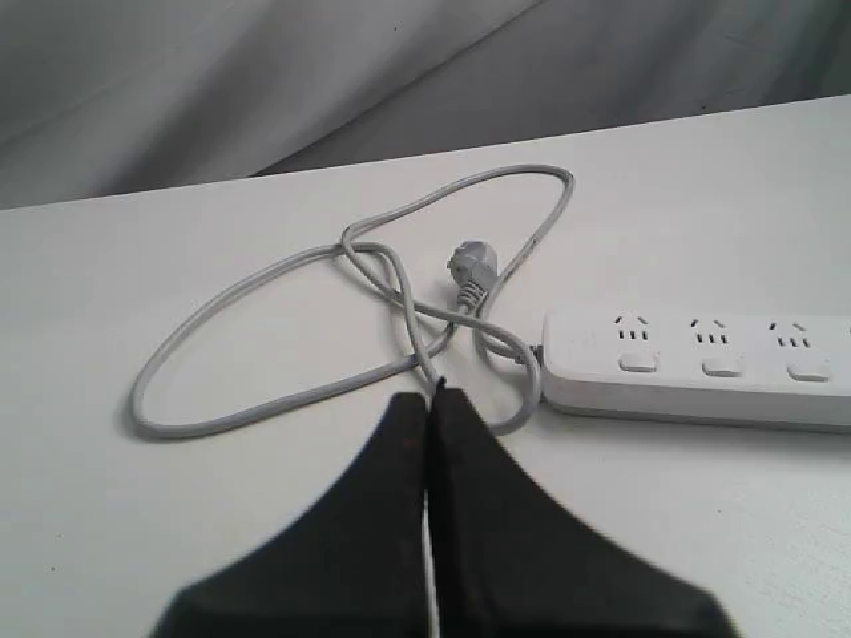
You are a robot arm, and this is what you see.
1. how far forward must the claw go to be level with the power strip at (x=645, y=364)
approximately 8.1 inches
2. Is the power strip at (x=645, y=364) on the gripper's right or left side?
right
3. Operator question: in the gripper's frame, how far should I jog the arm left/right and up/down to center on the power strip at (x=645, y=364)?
4.5 inches right and 3.3 inches down
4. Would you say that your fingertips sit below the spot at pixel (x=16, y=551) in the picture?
no
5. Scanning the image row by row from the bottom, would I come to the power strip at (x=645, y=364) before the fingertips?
no
